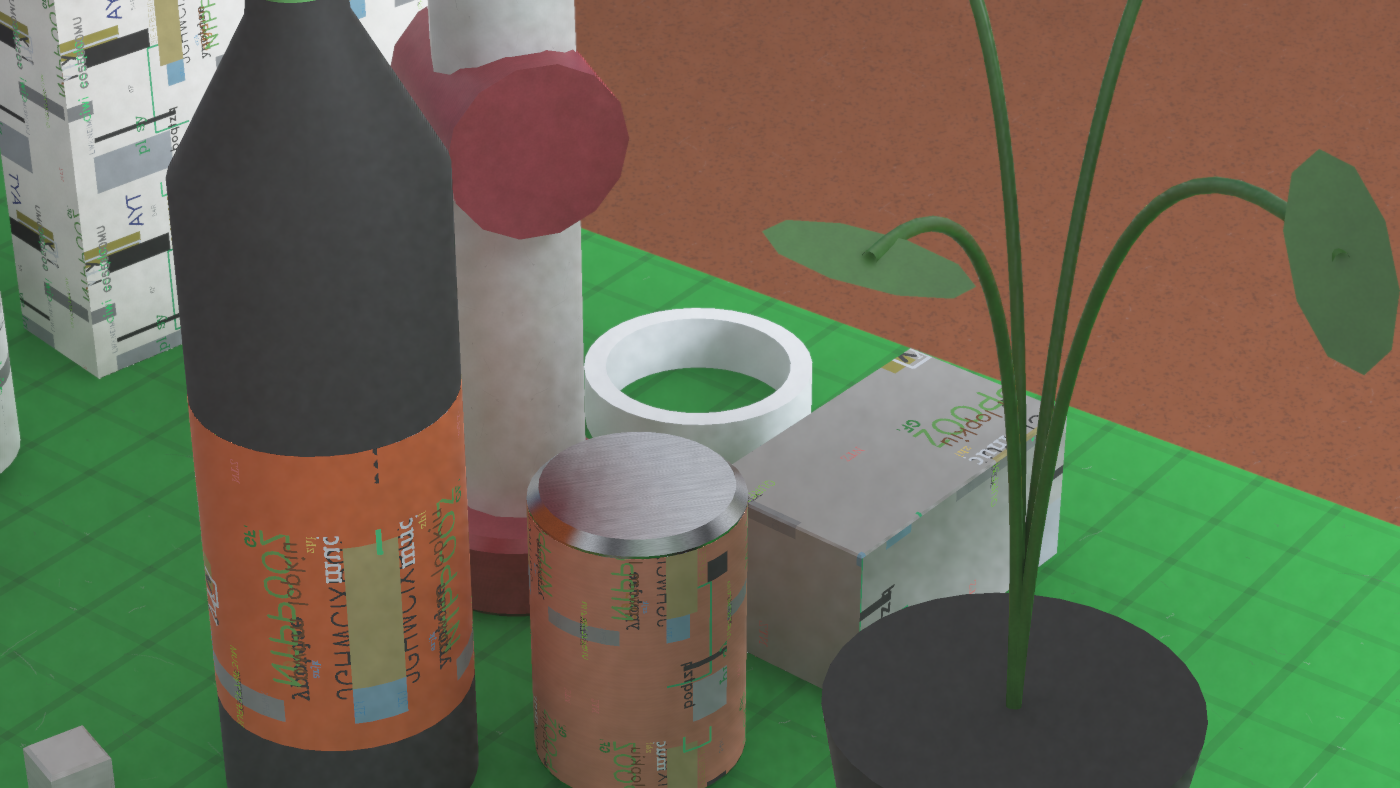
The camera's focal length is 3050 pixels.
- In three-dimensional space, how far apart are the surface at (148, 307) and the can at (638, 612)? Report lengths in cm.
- 37.7cm
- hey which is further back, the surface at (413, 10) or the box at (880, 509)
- the surface at (413, 10)
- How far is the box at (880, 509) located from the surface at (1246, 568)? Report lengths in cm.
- 17.0cm
